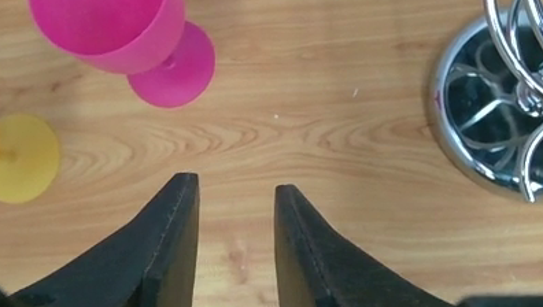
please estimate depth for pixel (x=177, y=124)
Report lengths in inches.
18.6in

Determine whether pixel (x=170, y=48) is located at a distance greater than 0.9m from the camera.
No

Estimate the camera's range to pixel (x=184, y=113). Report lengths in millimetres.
474mm

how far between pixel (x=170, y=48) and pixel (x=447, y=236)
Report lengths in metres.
0.244m

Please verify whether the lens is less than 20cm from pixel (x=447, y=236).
No

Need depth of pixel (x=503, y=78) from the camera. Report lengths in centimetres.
43.9cm

